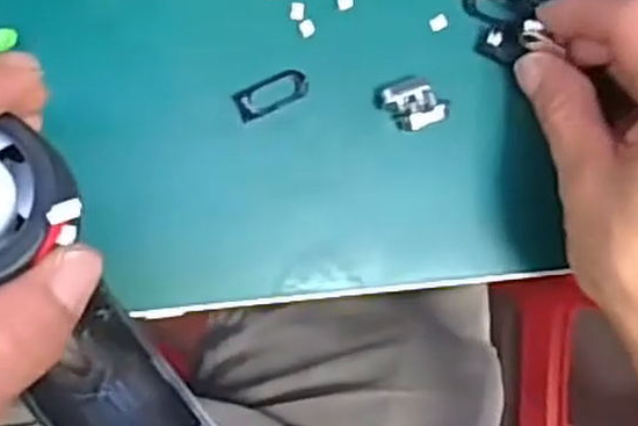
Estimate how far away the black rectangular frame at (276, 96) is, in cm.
32.7
